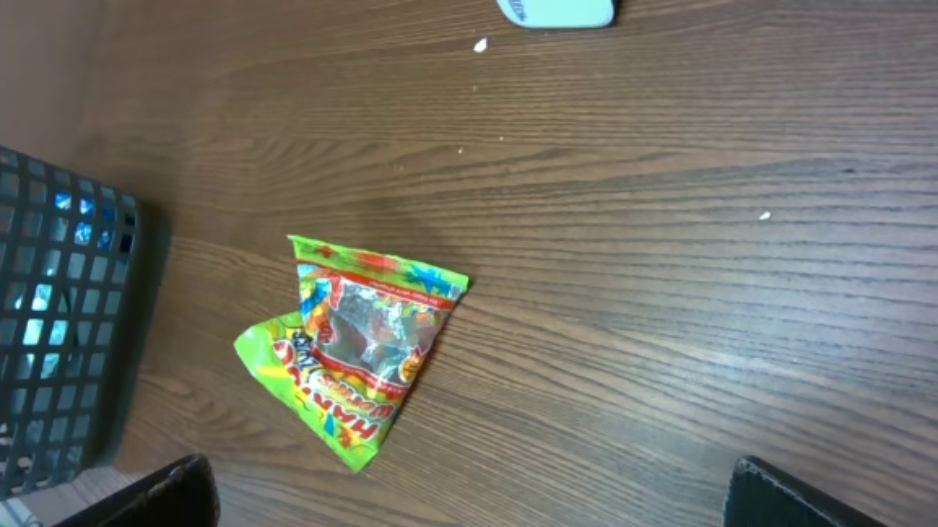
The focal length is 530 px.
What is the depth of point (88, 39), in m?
0.862
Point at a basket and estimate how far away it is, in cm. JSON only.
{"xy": [59, 243], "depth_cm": 53.5}
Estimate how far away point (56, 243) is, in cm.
53.2
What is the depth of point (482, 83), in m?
0.429
